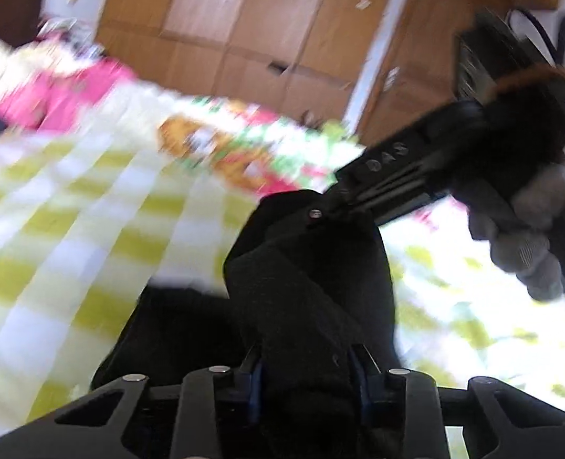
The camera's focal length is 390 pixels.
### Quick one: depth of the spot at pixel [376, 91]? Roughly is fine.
around 9 ft

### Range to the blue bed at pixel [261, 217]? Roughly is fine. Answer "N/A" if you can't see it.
N/A

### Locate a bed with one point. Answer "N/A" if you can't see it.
[17, 232]

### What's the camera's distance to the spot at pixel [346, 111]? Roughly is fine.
around 8 ft

